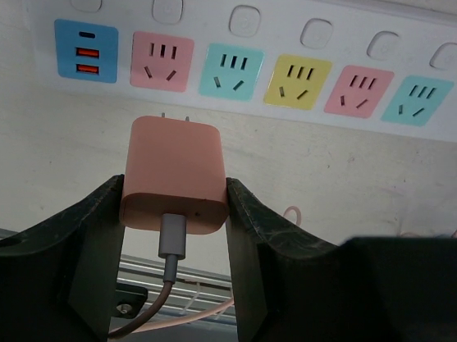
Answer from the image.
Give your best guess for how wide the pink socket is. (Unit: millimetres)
34 mm.
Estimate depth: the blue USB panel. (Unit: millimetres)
181 mm.
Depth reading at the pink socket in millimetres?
186 mm.
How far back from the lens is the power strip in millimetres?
170 mm.
